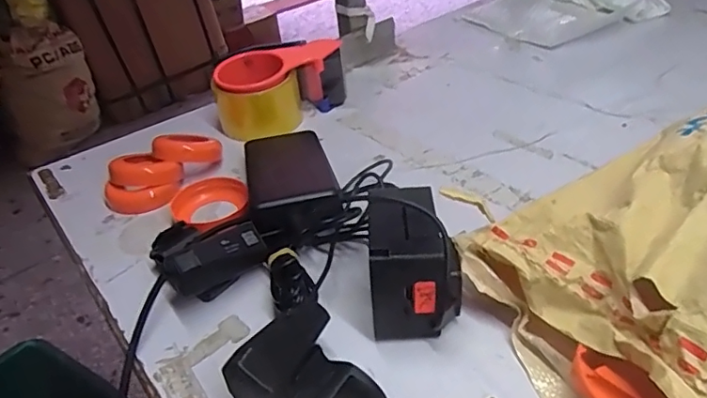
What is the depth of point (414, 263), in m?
0.322
